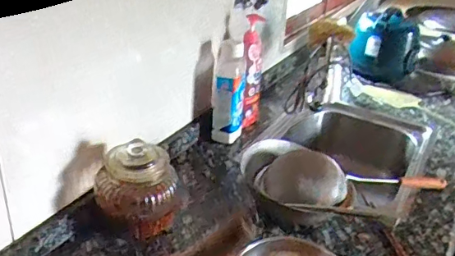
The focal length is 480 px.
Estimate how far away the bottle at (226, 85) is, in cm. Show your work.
Edges: (232, 39), (225, 144)
Real size ≈ 24.9 cm
Size in the image = √((232 - 225)² + (144 - 39)²) = 105 px
Distance = focal length · real size / size in the image = 480 · 24.9 / 105 = 113.8 cm
